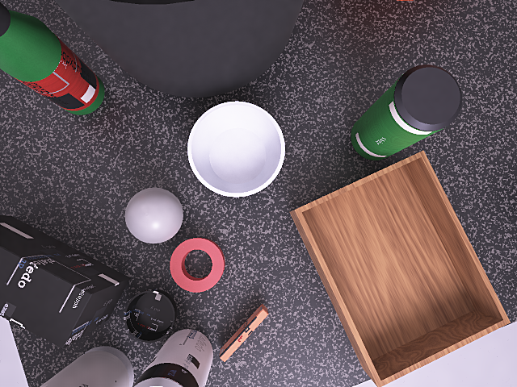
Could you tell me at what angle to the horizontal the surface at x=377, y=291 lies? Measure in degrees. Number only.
0
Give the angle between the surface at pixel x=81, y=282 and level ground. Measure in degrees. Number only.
90
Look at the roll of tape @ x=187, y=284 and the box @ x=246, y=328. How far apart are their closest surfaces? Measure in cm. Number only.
5
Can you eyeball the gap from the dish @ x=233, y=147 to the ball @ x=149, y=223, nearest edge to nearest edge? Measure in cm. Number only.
3
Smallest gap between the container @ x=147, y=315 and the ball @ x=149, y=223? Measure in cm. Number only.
5
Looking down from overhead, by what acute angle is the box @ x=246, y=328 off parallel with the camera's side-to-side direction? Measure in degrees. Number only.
47
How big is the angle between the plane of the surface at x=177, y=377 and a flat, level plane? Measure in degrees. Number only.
90
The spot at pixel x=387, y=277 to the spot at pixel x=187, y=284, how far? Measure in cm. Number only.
21
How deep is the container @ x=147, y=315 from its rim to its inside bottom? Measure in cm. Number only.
2
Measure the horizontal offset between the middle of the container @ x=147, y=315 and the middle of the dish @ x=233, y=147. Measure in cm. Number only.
19
